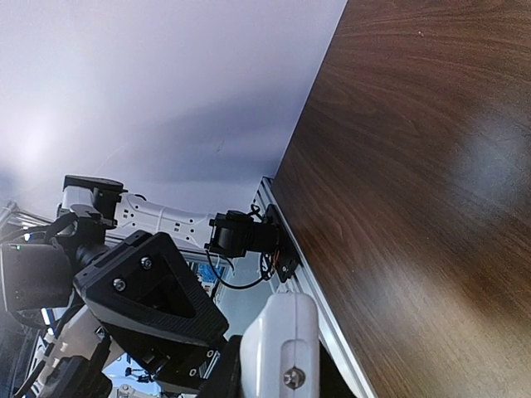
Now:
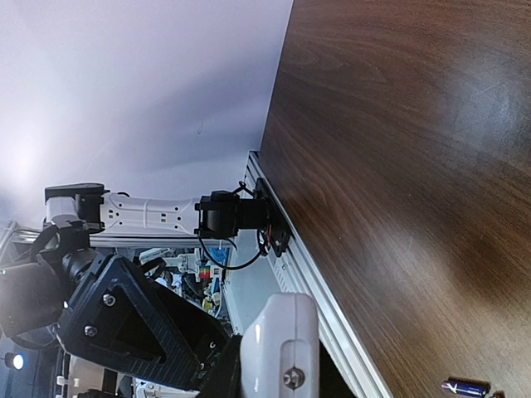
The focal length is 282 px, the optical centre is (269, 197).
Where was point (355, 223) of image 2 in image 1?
[370, 258]
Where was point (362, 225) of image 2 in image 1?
[377, 261]
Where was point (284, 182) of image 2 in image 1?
[298, 212]
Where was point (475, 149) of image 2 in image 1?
[491, 205]
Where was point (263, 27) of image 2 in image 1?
[297, 60]
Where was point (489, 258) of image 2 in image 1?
[493, 297]
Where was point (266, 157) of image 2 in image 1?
[281, 185]
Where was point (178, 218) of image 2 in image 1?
[191, 230]
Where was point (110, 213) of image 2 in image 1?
[125, 213]
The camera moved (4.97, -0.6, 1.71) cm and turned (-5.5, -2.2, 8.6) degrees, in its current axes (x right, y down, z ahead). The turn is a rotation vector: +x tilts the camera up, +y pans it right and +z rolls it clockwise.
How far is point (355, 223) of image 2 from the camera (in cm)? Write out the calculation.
In image 1: (370, 258)
Lens distortion: too large to triangulate
Depth by eye ≈ 32.7 cm
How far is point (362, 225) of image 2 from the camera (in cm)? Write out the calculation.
In image 1: (377, 261)
Lens distortion: too large to triangulate
Depth by eye ≈ 31.5 cm
